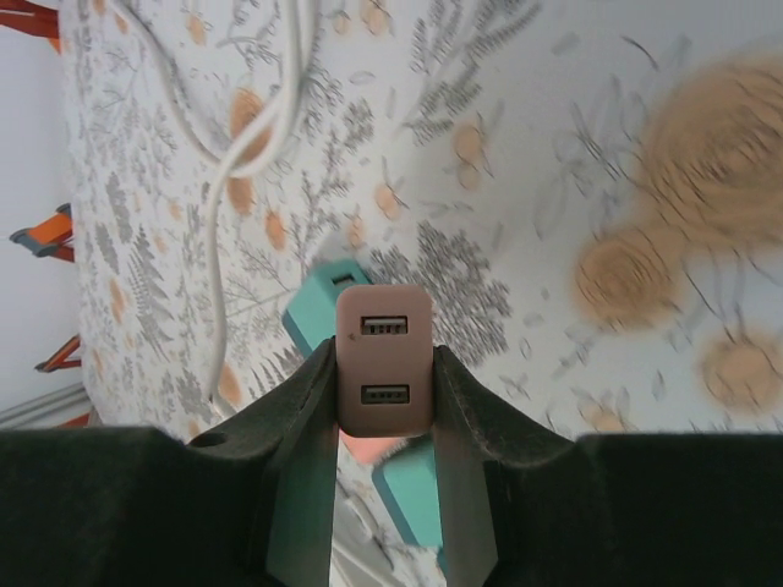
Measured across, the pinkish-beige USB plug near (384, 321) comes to 2.5 cm.
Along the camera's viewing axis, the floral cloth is 16.1 cm out.
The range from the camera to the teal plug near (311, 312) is 21.9 cm.
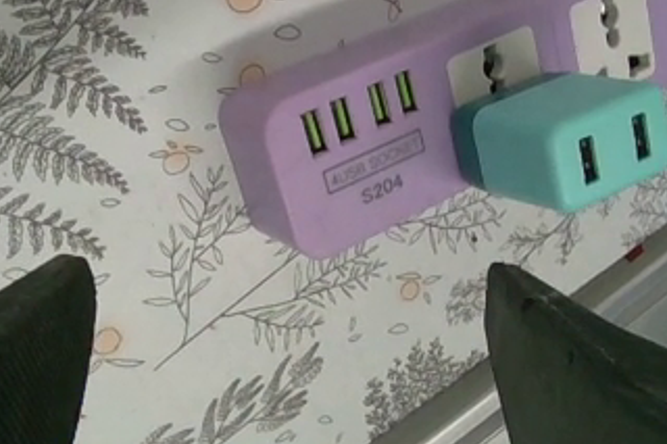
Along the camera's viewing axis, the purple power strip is 22.8 cm out.
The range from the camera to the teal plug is 20.3 cm.
